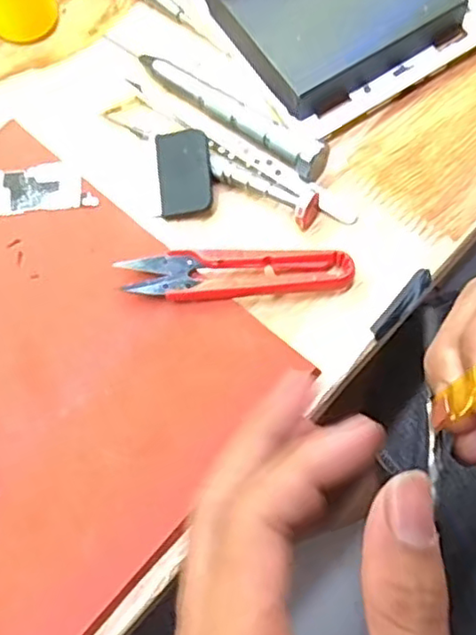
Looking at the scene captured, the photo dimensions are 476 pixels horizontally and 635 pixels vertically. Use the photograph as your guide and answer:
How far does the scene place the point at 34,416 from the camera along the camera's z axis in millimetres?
284

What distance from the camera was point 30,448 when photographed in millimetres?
279

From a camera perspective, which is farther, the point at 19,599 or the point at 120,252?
the point at 120,252

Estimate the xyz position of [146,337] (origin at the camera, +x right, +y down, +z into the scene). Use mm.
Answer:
(-39, 10, 292)

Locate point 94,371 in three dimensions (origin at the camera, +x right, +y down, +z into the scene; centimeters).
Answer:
(-6.1, 2.5, 28.9)

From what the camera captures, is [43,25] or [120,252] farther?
[43,25]

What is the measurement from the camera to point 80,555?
0.847 ft

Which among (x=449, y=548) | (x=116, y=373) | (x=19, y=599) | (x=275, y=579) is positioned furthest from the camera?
(x=449, y=548)

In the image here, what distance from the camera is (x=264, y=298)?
0.300 metres

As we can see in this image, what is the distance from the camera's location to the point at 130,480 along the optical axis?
10.58 inches

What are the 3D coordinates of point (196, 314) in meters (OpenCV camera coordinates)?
(-0.017, 0.000, 0.294)

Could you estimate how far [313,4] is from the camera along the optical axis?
0.329 m

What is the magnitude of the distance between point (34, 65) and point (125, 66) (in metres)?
0.049

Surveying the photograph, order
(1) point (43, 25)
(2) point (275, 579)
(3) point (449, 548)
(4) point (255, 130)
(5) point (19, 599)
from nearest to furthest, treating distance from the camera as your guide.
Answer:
(2) point (275, 579) < (5) point (19, 599) < (4) point (255, 130) < (1) point (43, 25) < (3) point (449, 548)

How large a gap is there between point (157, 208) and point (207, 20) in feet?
0.354

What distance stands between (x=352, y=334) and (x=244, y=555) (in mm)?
152

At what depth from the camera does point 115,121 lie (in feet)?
1.109

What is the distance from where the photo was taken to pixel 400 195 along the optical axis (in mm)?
313

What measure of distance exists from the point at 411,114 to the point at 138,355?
0.178 metres

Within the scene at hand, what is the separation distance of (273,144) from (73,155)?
0.097 metres

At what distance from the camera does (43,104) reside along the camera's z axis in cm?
34.3

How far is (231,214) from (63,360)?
10.3 centimetres

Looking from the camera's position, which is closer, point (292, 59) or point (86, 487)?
point (86, 487)
